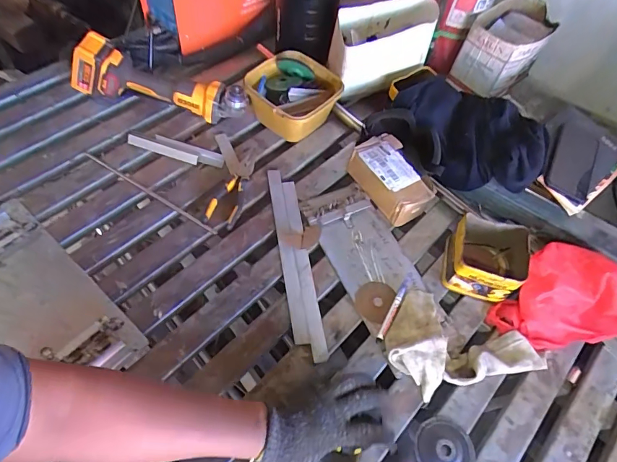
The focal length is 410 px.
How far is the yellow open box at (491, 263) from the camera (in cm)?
72.2
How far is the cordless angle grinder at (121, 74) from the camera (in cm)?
84.7
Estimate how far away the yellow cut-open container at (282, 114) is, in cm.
86.0
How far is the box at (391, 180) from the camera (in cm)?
79.1
